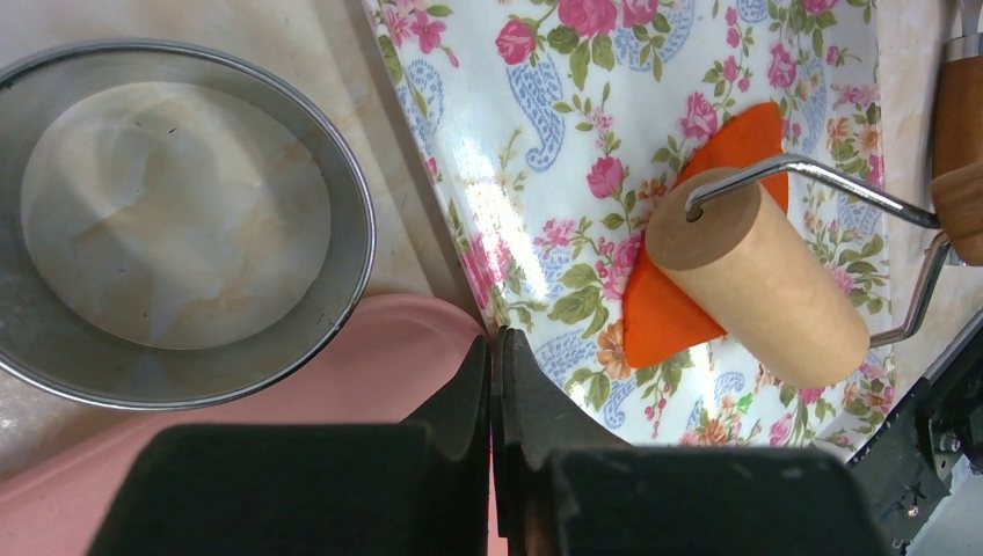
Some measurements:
(1) Approach-axis distance from fingertips to the floral tray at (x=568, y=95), please.
Solution: Still 67 millimeters.
(2) fingers to the pink board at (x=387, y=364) how far
Solution: The gap is 33 millimeters.
(3) lateral delta fingertips to the floral tray
Solution: 22 millimeters right, more or less.
